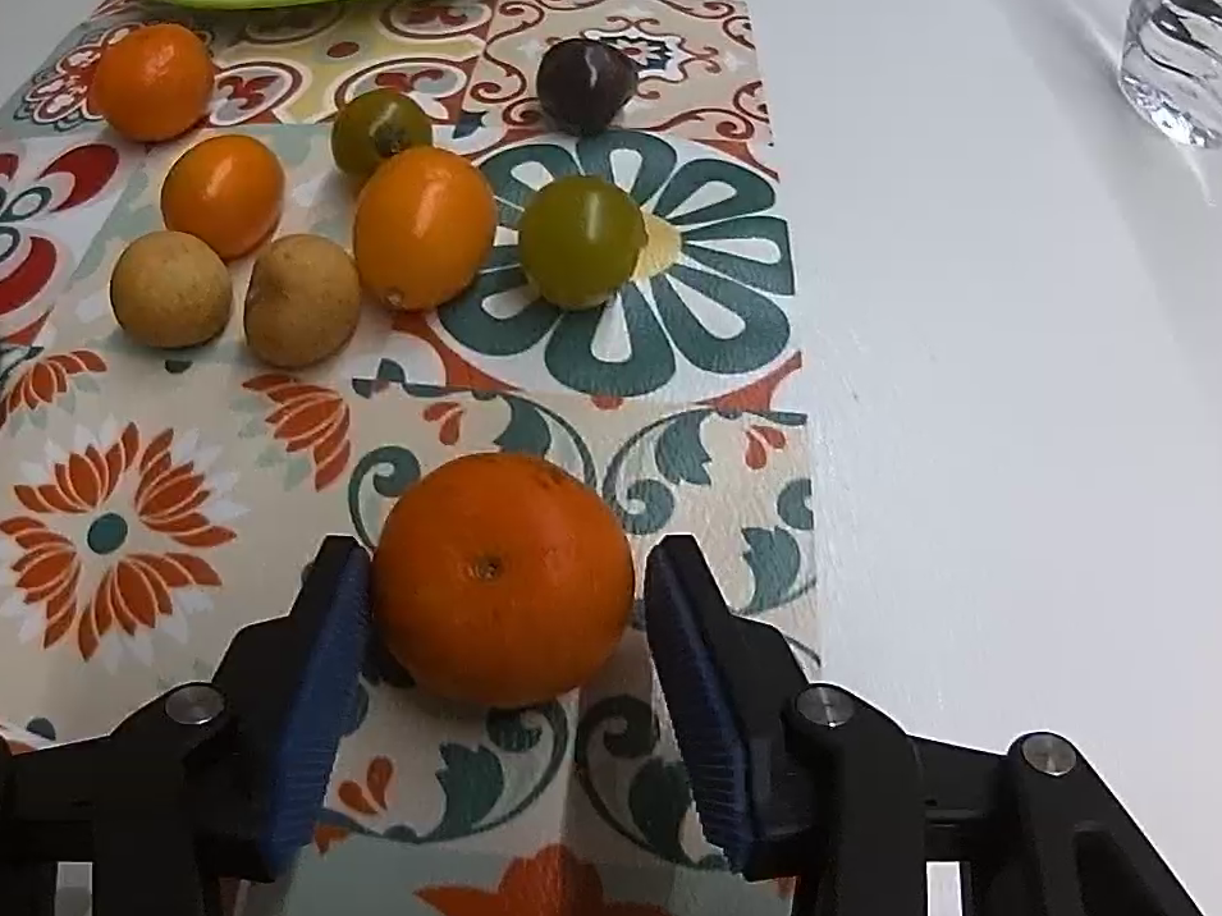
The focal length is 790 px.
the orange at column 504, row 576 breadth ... 40 mm.
